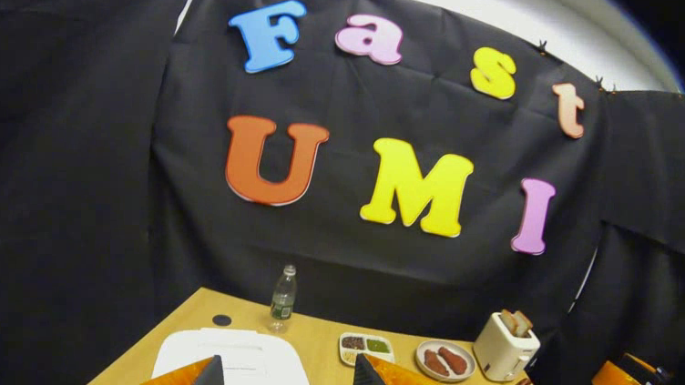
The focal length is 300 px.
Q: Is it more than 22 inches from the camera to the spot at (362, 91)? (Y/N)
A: Y
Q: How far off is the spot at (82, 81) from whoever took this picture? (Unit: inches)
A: 19.5 inches
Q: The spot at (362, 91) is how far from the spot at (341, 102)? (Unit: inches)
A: 3.2 inches
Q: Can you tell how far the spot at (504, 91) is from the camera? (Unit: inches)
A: 34.5 inches
